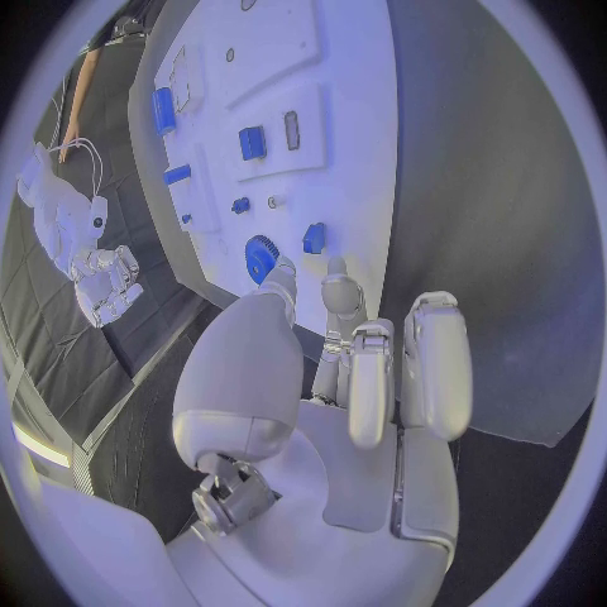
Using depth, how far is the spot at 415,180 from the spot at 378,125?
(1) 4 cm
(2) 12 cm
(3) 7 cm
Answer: (1)
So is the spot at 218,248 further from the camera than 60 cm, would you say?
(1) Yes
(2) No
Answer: (2)
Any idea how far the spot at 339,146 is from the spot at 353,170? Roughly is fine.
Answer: 2 cm.
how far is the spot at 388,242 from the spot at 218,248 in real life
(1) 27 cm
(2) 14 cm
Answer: (1)
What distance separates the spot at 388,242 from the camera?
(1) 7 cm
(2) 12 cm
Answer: (2)
